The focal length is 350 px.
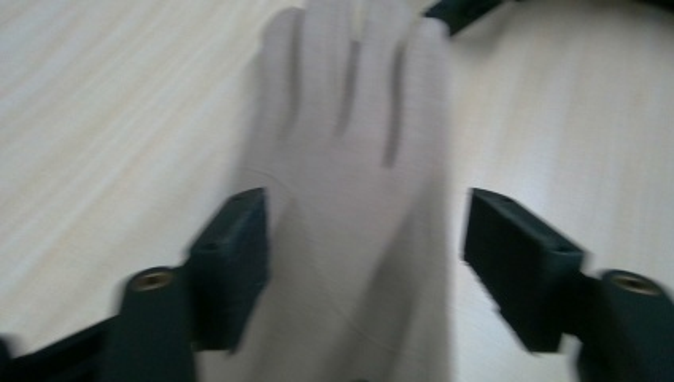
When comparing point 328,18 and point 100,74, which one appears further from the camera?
point 328,18

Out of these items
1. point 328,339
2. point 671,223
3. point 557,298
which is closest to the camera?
point 557,298

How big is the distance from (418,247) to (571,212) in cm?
8.1

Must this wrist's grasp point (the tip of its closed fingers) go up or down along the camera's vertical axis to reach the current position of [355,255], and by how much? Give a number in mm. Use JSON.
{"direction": "down", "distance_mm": 21}

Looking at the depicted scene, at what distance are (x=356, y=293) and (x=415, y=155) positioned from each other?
0.243ft

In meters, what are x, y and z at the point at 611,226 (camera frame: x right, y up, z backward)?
(0.133, -0.017, -0.167)

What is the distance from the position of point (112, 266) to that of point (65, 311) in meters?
0.022

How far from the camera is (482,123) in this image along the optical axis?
186mm

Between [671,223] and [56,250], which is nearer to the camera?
[56,250]

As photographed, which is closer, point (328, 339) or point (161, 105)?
point (328, 339)

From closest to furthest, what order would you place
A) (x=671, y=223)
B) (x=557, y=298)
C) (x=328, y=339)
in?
(x=557, y=298) → (x=328, y=339) → (x=671, y=223)

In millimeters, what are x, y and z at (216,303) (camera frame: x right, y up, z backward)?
(-24, -22, -68)

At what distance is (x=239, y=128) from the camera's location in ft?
0.571

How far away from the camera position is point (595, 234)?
0.164 meters

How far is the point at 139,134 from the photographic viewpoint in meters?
0.167

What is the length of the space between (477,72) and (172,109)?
170mm

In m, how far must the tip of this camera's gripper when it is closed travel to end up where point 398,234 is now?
0.049

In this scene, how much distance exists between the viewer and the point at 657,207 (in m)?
0.173

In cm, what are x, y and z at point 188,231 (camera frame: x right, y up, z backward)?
(-6.5, -1.8, -15.0)

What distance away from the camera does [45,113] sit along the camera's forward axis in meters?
0.168

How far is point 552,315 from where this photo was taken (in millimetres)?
70

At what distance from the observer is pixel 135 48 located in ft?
0.621

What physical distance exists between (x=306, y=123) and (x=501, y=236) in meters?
0.118

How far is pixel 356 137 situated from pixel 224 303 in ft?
0.399

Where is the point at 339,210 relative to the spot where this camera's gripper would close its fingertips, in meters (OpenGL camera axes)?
(-0.009, -0.001, -0.044)

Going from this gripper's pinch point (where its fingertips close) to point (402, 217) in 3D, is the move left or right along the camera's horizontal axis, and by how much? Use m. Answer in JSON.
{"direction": "right", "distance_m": 0.021}

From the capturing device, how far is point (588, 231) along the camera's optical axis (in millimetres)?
165
